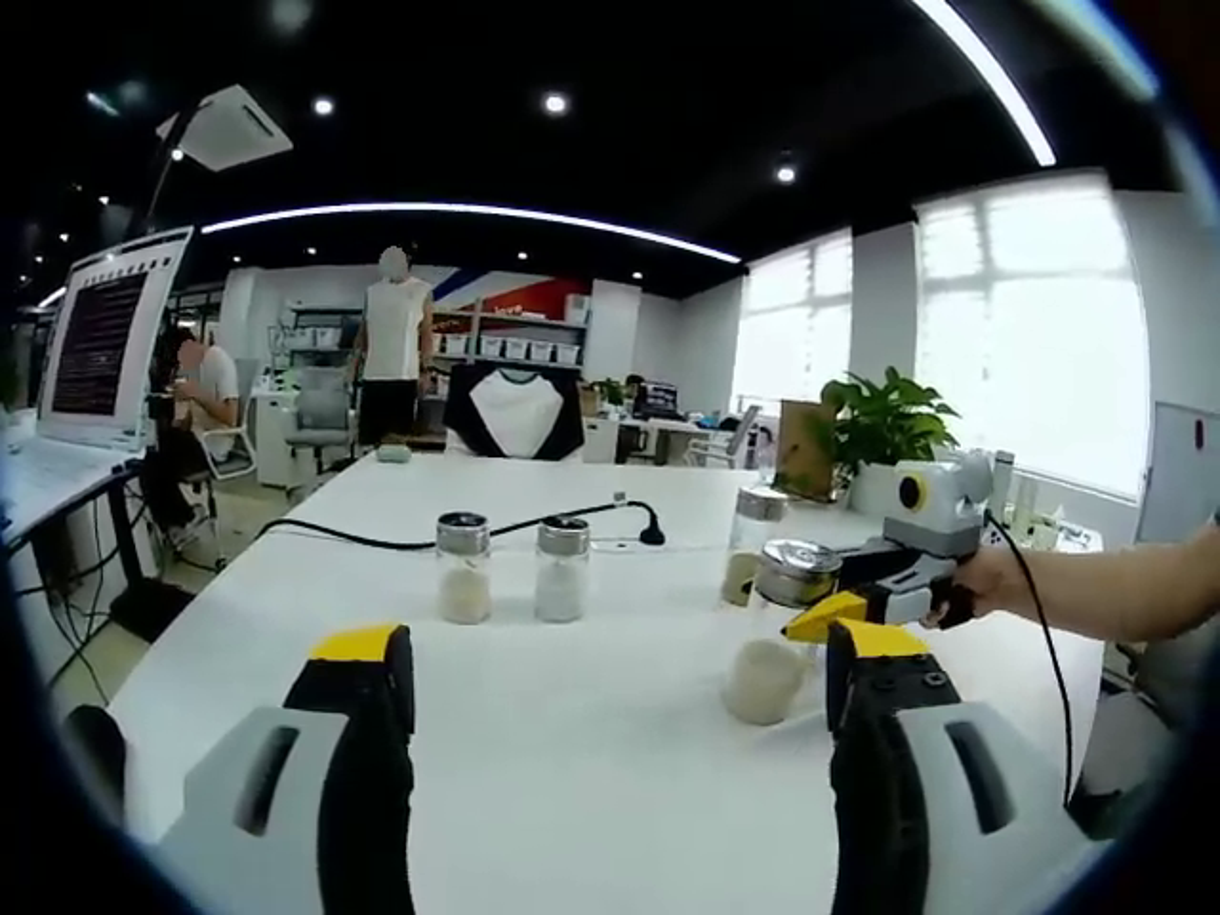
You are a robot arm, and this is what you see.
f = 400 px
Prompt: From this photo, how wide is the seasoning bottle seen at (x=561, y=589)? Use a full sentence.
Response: To grasp the seasoning bottle seen at (x=561, y=589), the gripper must open about 4.2 cm.

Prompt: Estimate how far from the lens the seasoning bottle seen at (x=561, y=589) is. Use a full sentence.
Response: From the viewpoint of this photo, the seasoning bottle seen at (x=561, y=589) is 32.2 cm away.

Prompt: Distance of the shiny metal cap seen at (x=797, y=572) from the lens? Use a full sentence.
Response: In this image, the depth of the shiny metal cap seen at (x=797, y=572) is roughly 20.3 cm.

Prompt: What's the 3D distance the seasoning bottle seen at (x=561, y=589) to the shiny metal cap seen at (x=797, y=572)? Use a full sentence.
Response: The direct distance between the seasoning bottle seen at (x=561, y=589) and the shiny metal cap seen at (x=797, y=572) works out to 19.7 cm.

